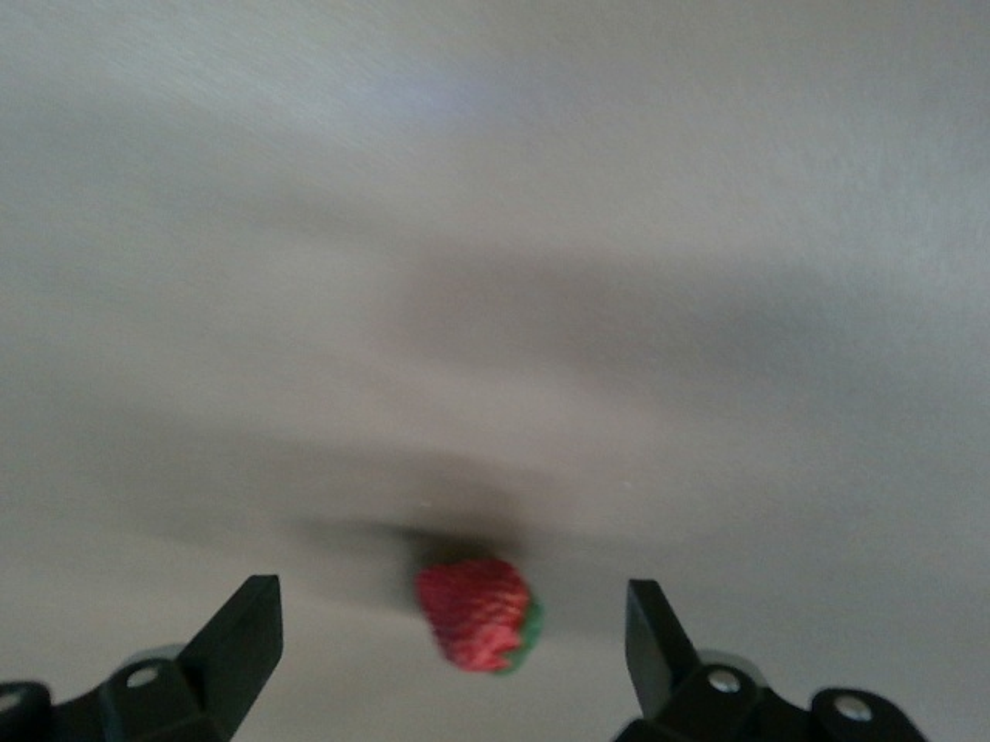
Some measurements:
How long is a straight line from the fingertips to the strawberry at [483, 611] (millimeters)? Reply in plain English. Measured at the fingertips, my distance to the strawberry at [483, 611] is 11 mm.
